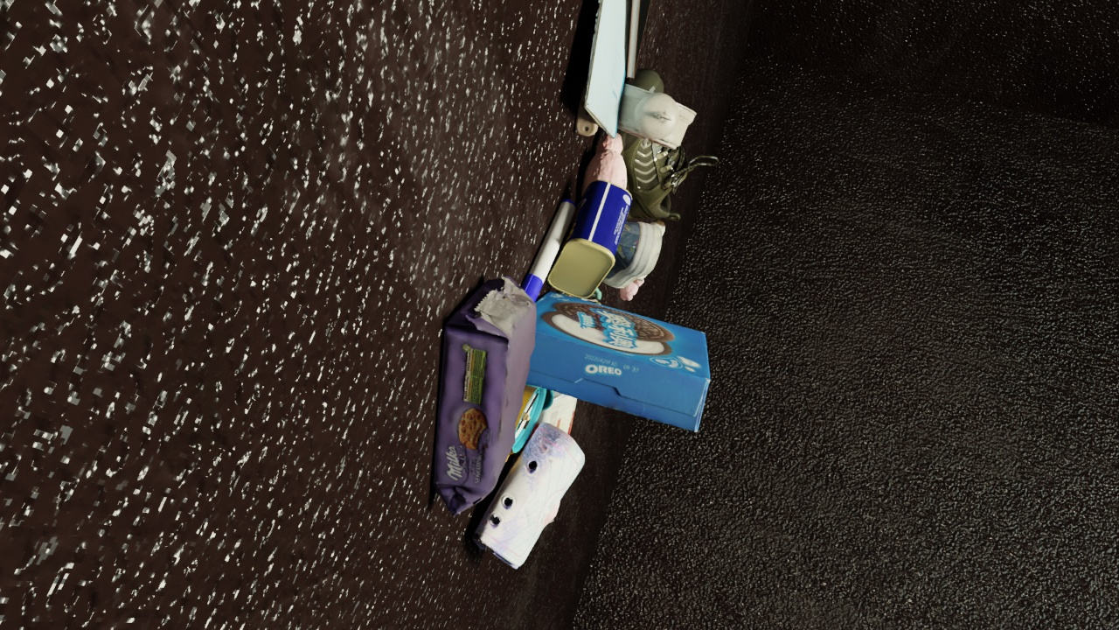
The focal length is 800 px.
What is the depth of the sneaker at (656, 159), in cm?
111.0
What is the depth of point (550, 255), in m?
0.855
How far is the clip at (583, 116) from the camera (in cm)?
87.1
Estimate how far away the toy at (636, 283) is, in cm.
117.4
